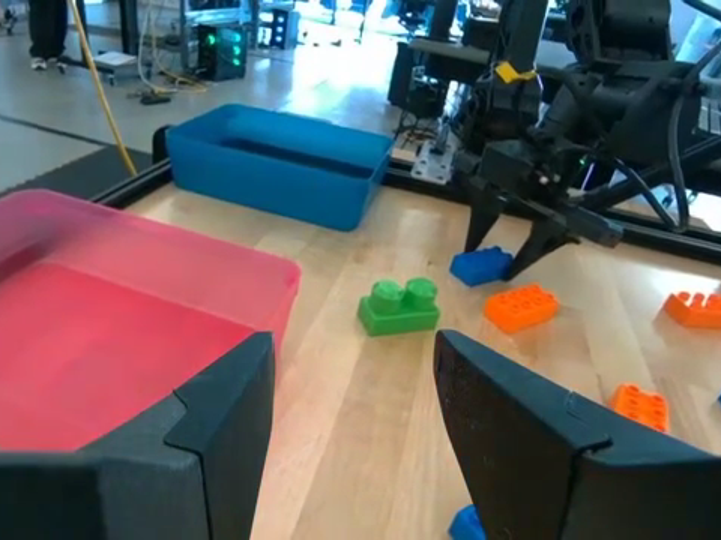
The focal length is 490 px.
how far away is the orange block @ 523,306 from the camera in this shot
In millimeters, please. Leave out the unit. 440
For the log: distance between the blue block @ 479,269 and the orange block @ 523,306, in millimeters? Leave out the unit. 66
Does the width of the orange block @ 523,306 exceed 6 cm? No.
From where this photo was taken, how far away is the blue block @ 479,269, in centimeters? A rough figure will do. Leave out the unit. 49
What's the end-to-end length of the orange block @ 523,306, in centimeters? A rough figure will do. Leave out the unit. 7
